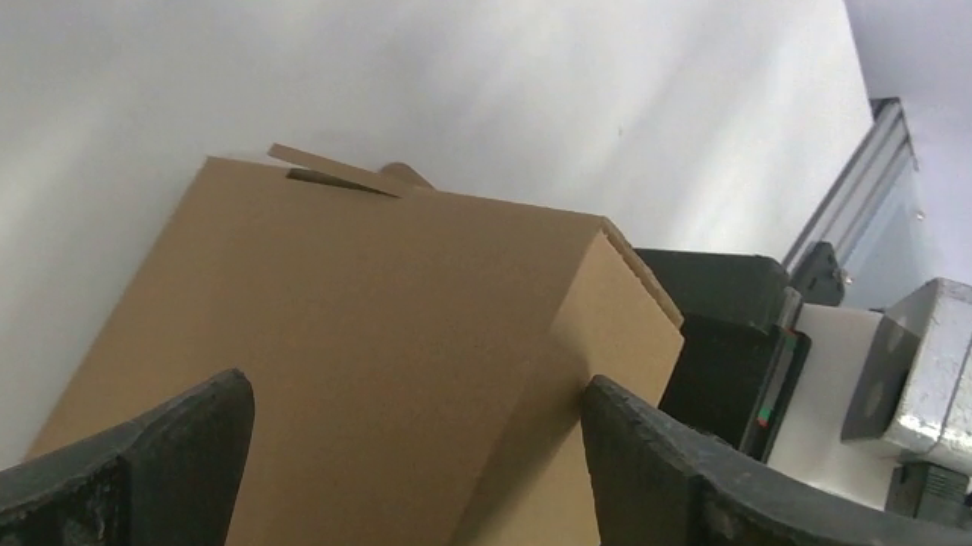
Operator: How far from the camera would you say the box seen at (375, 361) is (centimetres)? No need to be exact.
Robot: 14 centimetres
